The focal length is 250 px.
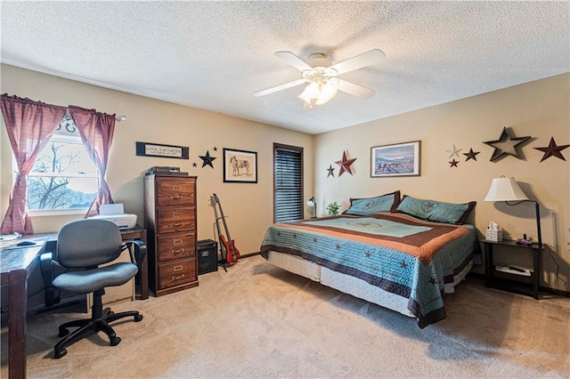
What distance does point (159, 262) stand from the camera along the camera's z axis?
2.81 metres

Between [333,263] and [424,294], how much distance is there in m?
0.90

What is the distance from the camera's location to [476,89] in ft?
10.2

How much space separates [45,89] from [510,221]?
5.40 meters

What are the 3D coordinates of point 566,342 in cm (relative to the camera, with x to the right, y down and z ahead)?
(206, 112, 185)

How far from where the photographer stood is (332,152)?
5125 millimetres

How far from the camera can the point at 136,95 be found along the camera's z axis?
3.19 meters

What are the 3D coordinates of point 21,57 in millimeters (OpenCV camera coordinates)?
(-2373, -1193, 2273)

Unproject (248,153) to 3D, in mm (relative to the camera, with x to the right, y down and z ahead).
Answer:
(-621, -621, 4344)

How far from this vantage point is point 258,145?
4492 millimetres

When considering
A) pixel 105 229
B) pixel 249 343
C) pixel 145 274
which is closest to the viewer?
pixel 249 343

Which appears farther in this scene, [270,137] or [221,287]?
[270,137]

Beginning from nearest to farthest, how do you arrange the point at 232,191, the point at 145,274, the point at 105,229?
the point at 105,229, the point at 145,274, the point at 232,191

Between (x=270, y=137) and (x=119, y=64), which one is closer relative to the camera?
(x=119, y=64)

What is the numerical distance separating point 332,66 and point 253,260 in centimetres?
312

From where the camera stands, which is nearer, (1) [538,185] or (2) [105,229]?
(2) [105,229]

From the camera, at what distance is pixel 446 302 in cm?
257

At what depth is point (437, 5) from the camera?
5.46ft

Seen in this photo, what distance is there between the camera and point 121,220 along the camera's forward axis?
267 cm

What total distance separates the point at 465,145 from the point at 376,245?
2.27 metres

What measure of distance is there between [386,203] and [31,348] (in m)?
4.25

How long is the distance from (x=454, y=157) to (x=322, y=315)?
9.35 ft

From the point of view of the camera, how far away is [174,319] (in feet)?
7.38
